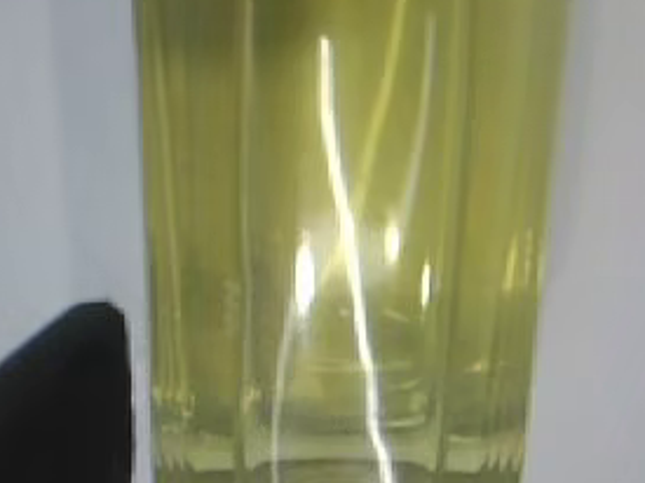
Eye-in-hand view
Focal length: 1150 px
(1) Please compute the straight-line distance between the point at 402,458 and the point at 29,268. Give it in cm. Say it as you would aloud.
Solution: Nine centimetres
(2) The point at 148,24 and the point at 402,458: which is further from the camera?
Solution: The point at 402,458
(3) What is the depth value of the point at 249,205, in cm? Say it as you would aloud.
Solution: Sixteen centimetres
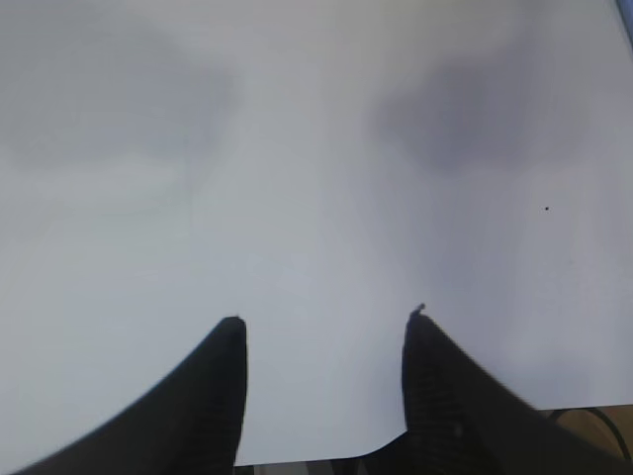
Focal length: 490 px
(4) Please compute the straight-line distance between the point at 62,210 and the point at 296,425. Give it in cm. Say it as you would aloud.
Solution: Nineteen centimetres
(5) The point at 62,210 and the point at 593,99: which is further from the camera?
Solution: The point at 593,99
(6) What is the depth value of the point at 15,358, in cm? Say it as you would aloud.
Solution: Twenty-seven centimetres
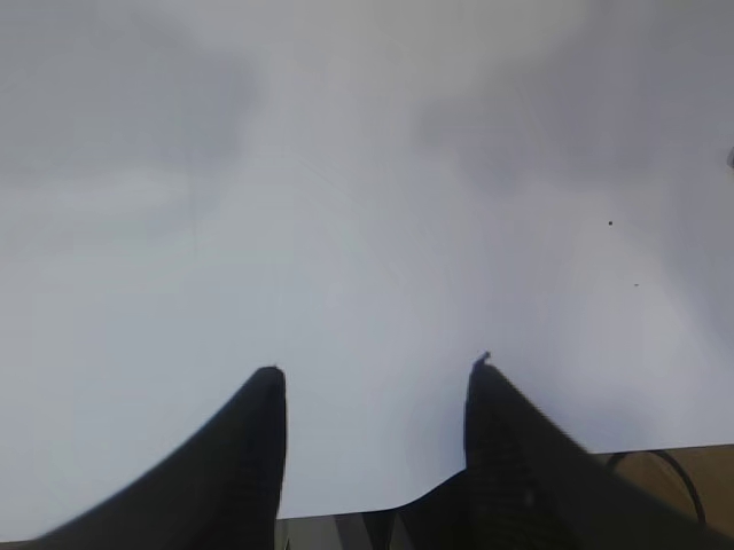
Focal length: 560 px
(7) Please compute the straight-line distance between the point at 711,97 and the point at 468,353. Give it in cm. Say it as you would aloud.
Solution: Nineteen centimetres
(8) What is the depth value of the point at 468,353, in cm? Say it as you would aloud.
Solution: Thirty-one centimetres
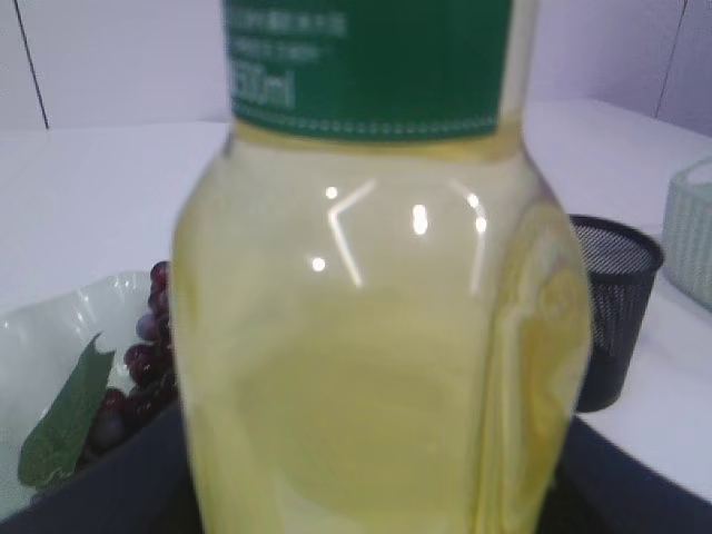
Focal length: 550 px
(9) Please compute the straight-line distance between the point at 661,371 and the point at 78,487. Give it in cm. Say it as you would aloud.
Solution: Thirty-nine centimetres
(10) What is the depth value of the point at 78,487, in cm? Say it as you would aloud.
Solution: Seven centimetres
